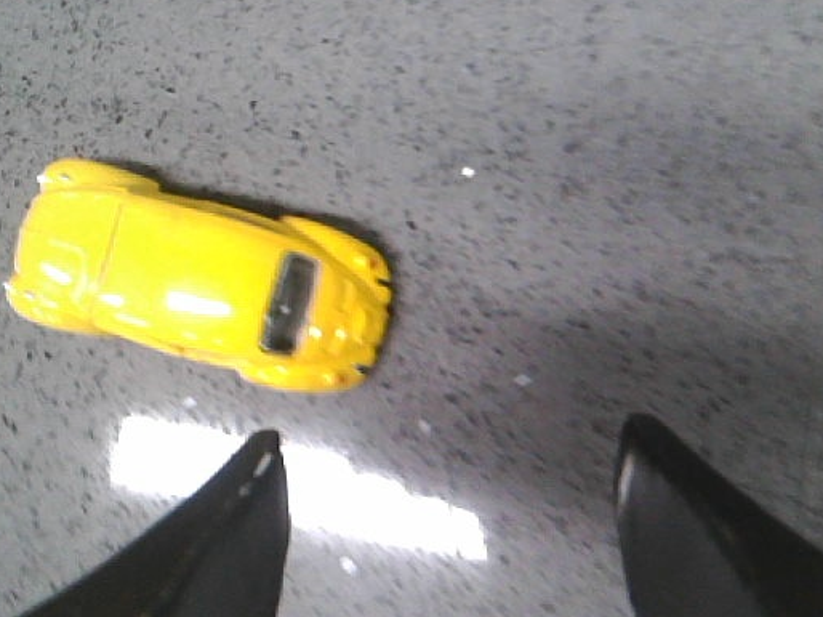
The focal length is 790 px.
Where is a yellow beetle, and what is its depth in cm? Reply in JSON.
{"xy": [277, 300], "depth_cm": 20.3}
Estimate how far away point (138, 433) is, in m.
0.24
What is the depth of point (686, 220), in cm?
22.9
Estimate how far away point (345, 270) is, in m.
0.21
